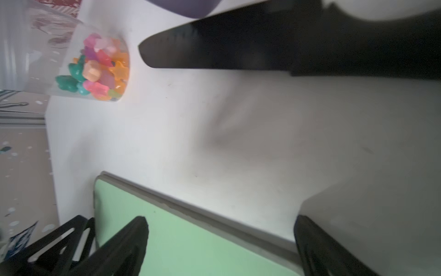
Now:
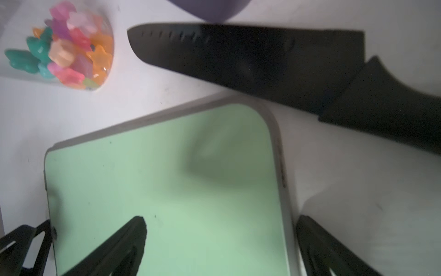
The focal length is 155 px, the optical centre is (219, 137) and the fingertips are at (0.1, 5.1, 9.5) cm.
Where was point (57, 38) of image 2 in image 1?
[88, 60]
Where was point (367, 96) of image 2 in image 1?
[328, 39]
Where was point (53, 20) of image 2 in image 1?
[85, 48]
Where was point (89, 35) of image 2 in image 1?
[110, 54]
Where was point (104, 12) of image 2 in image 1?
[121, 35]
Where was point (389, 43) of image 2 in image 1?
out of view
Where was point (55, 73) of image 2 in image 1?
[87, 88]
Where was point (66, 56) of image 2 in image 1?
[94, 72]
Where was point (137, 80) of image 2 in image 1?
[148, 84]
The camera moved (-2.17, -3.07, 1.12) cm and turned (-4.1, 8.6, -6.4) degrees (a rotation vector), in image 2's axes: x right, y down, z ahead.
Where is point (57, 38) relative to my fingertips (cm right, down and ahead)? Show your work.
In image 1: (88, 60)
Lens distortion: small
Corrected for the turn = (88, 60) rotated by (4.1, -8.6, 6.4) degrees = (47, 13)
Disparity in y = 13 - 38 = -25 px
Pixels from centre = 13 - 137 = -124 px
Depth = (focal length · move down - pixels from centre · move ahead) / disparity = (155 · (-3.07) - (-124) · 1.12) / (-25) = (-475.85 - (-138.88)) / (-25) = -336.97 / (-25) = 13.5 cm
Right of the camera ≈ -14.2 cm
Down from the camera ≈ -8.1 cm
From the fingertips = (right, down, depth) - fingertips = (-14.2, -8.1, 13.5) - (0.1, 5.1, 9.5) = (-14.3, -13.2, 4.0) cm
Would closing now pinch that exact spot? no
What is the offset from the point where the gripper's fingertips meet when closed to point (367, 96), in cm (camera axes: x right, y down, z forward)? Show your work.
In image 1: (328, 39)
Lens distortion: small
Corrected for the turn = (328, 39) rotated by (4.1, -8.6, 6.4) degrees = (310, 44)
Disparity in x = 310 - 367 = -57 px
Pixels from centre = 310 - 219 = 91 px
Depth = (focal length · move right - pixels from centre · move ahead) / disparity = (155 · (-2.17) - 91 · 1.12) / (-57) = (-336.35 - 101.92) / (-57) = -438.27 / (-57) = 7.7 cm
Right of the camera = (x - centre x) · depth / focal length = (367 - 219) · 7.7 / 155 = 7.4 cm
Down from the camera = (y - centre y) · depth / focal length = (96 - 137) · 7.7 / 155 = -2.0 cm
From the fingertips = (right, down, depth) - fingertips = (7.4, -2.0, 7.7) - (0.1, 5.1, 9.5) = (7.3, -7.1, -1.8) cm
Would closing now pinch that exact spot? no
